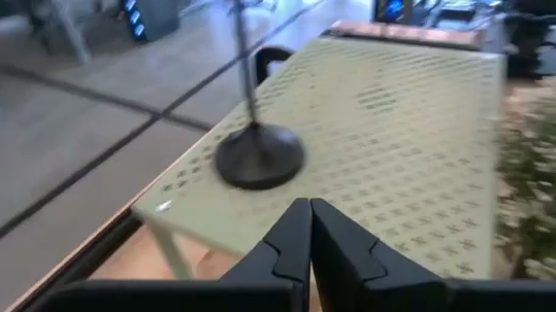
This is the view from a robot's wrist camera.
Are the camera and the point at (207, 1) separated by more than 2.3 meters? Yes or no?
yes
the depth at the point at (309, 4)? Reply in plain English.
3.922 meters or so.
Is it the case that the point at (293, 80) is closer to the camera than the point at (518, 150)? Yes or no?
no
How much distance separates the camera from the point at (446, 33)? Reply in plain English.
0.738 meters.
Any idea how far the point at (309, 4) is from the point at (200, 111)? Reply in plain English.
~2.359 meters
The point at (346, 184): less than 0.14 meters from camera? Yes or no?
no
